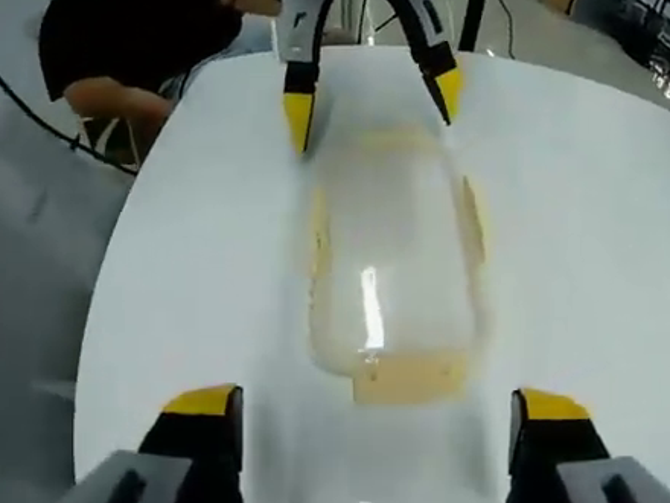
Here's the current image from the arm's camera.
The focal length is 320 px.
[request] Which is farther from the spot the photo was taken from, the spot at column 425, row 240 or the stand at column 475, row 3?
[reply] the stand at column 475, row 3
